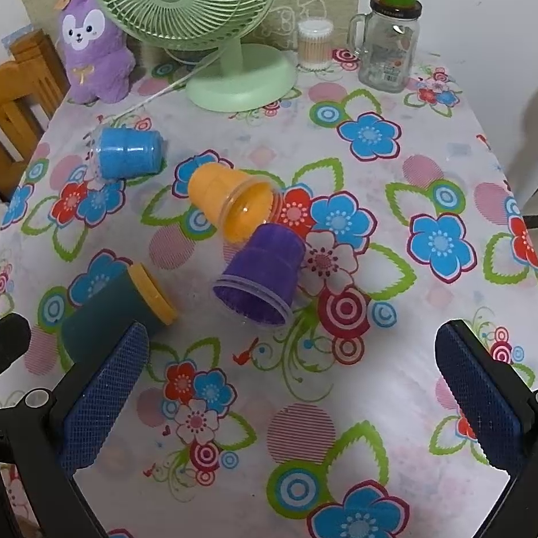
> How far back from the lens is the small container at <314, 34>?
Roughly 48.0 cm from the viewpoint.
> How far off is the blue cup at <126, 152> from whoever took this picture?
Maybe 38.8 cm.
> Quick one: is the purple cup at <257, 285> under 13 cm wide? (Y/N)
Y
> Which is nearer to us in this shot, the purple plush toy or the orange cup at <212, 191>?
The orange cup.
